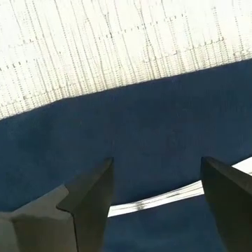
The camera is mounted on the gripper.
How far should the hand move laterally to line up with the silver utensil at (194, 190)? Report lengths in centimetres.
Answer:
For the fingers to line up with the silver utensil at (194, 190), the hand should shift 2.6 cm to the right.
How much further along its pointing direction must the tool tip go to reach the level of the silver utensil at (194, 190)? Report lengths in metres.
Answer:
Depth-wise, along the approach, the silver utensil at (194, 190) lies in front of the fingers by 0.029 m.
